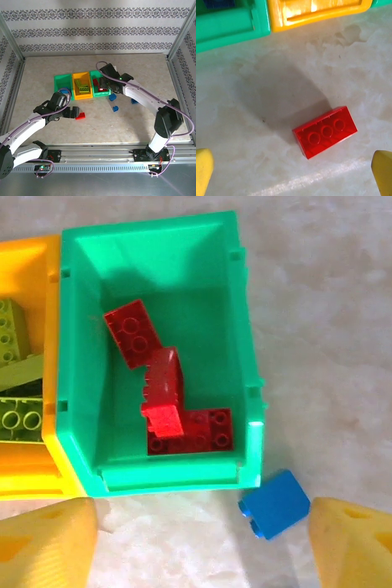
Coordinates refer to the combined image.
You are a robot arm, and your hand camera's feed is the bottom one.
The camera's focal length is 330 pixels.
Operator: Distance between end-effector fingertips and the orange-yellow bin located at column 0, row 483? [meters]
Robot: 0.199 meters
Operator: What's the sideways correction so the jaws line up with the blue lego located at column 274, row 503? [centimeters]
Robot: Right 4.9 centimeters
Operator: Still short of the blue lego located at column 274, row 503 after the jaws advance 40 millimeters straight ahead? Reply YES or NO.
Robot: YES
